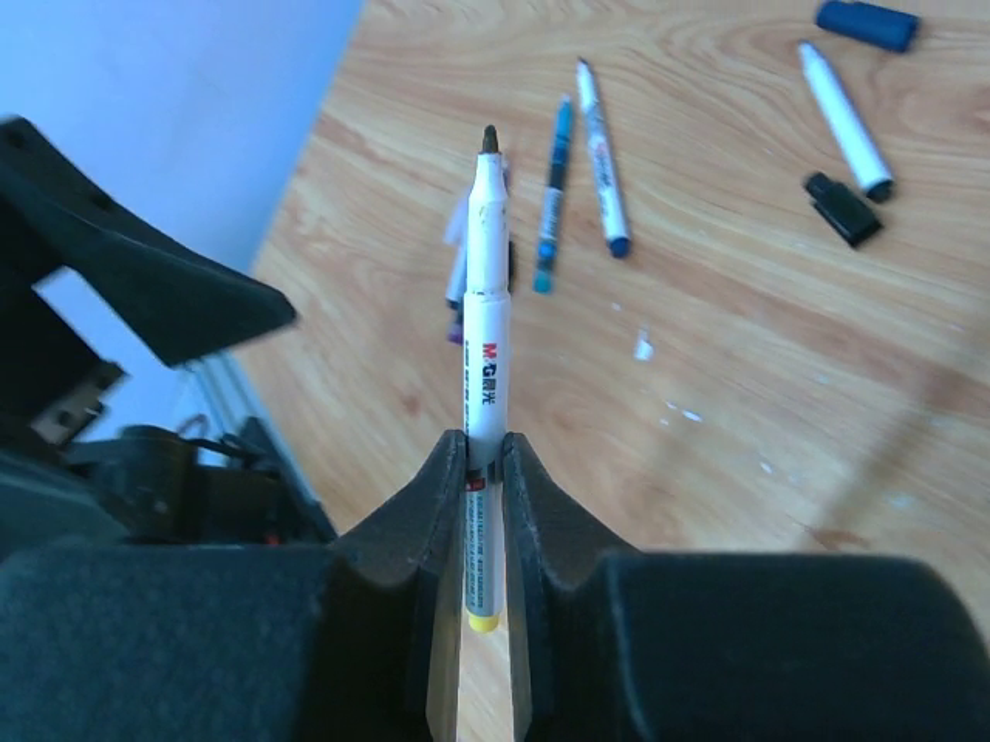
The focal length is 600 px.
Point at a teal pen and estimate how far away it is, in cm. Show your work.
Pixel: (562, 139)
Endpoints: (541, 293), (566, 96)
Size in the image = √((566 - 541)² + (293 - 96)²) = 199 px
Real size ≈ 11.9 cm
Distance from the camera = focal length × real size / size in the image = 600 × 11.9 / 199 = 35.9 cm
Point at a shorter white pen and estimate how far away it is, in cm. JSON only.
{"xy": [874, 178], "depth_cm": 22.0}
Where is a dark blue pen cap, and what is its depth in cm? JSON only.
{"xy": [888, 30], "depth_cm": 22.8}
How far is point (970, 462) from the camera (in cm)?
19.2
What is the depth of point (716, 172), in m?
0.278
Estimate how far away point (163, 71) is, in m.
0.572
